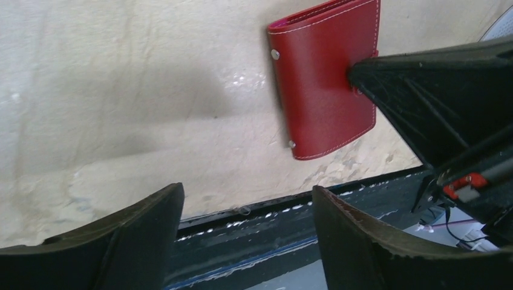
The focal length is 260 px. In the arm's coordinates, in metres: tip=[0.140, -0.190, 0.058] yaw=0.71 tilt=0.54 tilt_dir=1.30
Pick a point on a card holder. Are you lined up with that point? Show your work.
Card holder: pixel (323, 38)
Going straight down, the gripper lands at: (216, 146)
Gap right in the picture ≈ 0.065 m
Gap up in the picture ≈ 0.073 m
Picture right, in the arm's axes = (cos(yaw), sin(yaw)) = (cos(0.71), sin(0.71)) = (0.758, 0.652)
Picture up, in the arm's axes = (-sin(yaw), cos(yaw)) = (-0.652, 0.758)
Move = gap right · picture right + gap up · picture up = 0.065 · (0.758, 0.652) + 0.073 · (-0.652, 0.758) = (0.002, 0.098) m
New position = tip + move = (0.140, -0.190) + (0.002, 0.098) = (0.142, -0.092) m
Length of the move = √(0.002² + 0.098²) = 0.098 m
Lined up (within 0.02 m)? 0.098 ≥ 0.02, so no
